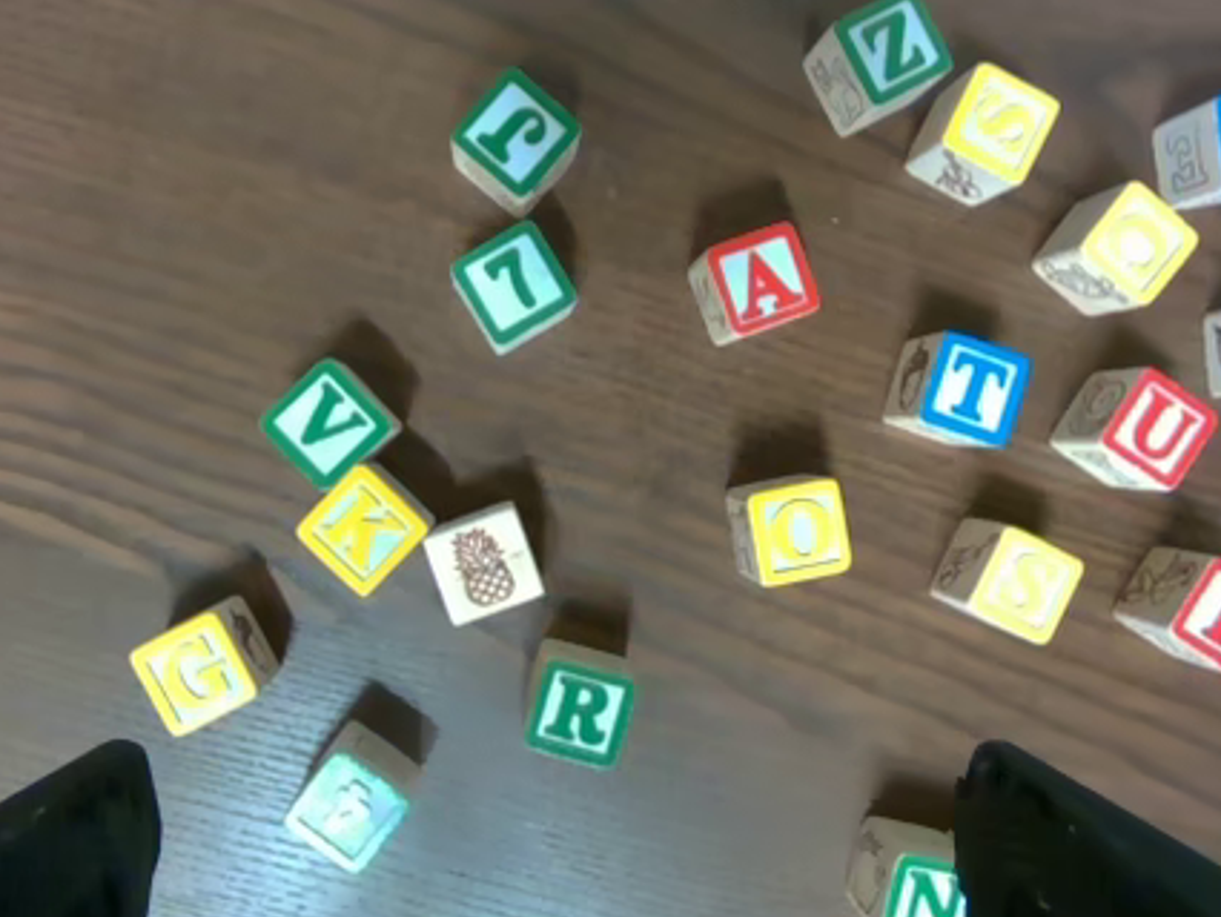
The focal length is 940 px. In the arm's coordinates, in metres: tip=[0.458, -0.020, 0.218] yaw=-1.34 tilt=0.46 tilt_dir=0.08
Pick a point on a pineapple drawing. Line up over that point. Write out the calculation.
Pineapple drawing: at (480, 565)
Spot straight below the gripper: (497, 576)
Error right in the image ≈ -0.005 m
Error up in the image ≈ 0.003 m
Image right, in the arm's axes = (cos(yaw), sin(yaw)) = (cos(-1.34), sin(-1.34)) = (0.229, -0.973)
Image up, in the arm's axes = (-sin(yaw), cos(yaw)) = (0.973, 0.229)
Move = error right * image right + error up * image up = -0.005 * (0.229, -0.973) + 0.003 * (0.973, 0.229) = (0.002, 0.006) m
Goal = tip + move = (0.458, -0.020) + (0.002, 0.006) = (0.460, -0.014) m
Distance to move = sqrt(0.002^2 + 0.006^2) = 0.006 m
Lined up before moving (within 0.02 m)? 0.006 < 0.02, so yes
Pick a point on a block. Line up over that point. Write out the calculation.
Block: at (990, 118)
Spot straight below the gripper: (497, 576)
Error right in the image ≈ 0.154 m
Error up in the image ≈ 0.146 m
Image right, in the arm's axes = (cos(yaw), sin(yaw)) = (cos(-1.34), sin(-1.34)) = (0.229, -0.973)
Image up, in the arm's axes = (-sin(yaw), cos(yaw)) = (0.973, 0.229)
Move = error right * image right + error up * image up = 0.154 * (0.229, -0.973) + 0.146 * (0.973, 0.229) = (0.177, -0.116) m
Goal = tip + move = (0.458, -0.020) + (0.177, -0.116) = (0.635, -0.136) m
Distance to move = sqrt(0.177^2 + (-0.116)^2) = 0.212 m
Lined up before moving (within 0.02 m)? 0.212 >= 0.02, so no
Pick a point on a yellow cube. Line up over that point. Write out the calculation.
Yellow cube: at (365, 525)
Spot straight below the gripper: (497, 576)
Error right in the image ≈ -0.040 m
Error up in the image ≈ 0.016 m
Image right, in the arm's axes = (cos(yaw), sin(yaw)) = (cos(-1.34), sin(-1.34)) = (0.229, -0.973)
Image up, in the arm's axes = (-sin(yaw), cos(yaw)) = (0.973, 0.229)
Move = error right * image right + error up * image up = -0.040 * (0.229, -0.973) + 0.016 * (0.973, 0.229) = (0.006, 0.043) m
Goal = tip + move = (0.458, -0.020) + (0.006, 0.043) = (0.464, 0.023) m
Distance to move = sqrt(0.006^2 + 0.043^2) = 0.043 m
Lined up before moving (within 0.02 m)? 0.043 >= 0.02, so no
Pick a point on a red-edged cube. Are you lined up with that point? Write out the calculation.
Red-edged cube: at (749, 276)
Spot straight below the gripper: (497, 576)
Error right in the image ≈ 0.078 m
Error up in the image ≈ 0.094 m
Image right, in the arm's axes = (cos(yaw), sin(yaw)) = (cos(-1.34), sin(-1.34)) = (0.229, -0.973)
Image up, in the arm's axes = (-sin(yaw), cos(yaw)) = (0.973, 0.229)
Move = error right * image right + error up * image up = 0.078 * (0.229, -0.973) + 0.094 * (0.973, 0.229) = (0.109, -0.054) m
Goal = tip + move = (0.458, -0.020) + (0.109, -0.054) = (0.567, -0.074) m
Distance to move = sqrt(0.109^2 + (-0.054)^2) = 0.122 m
Lined up (within 0.02 m)? 0.122 >= 0.02, so no
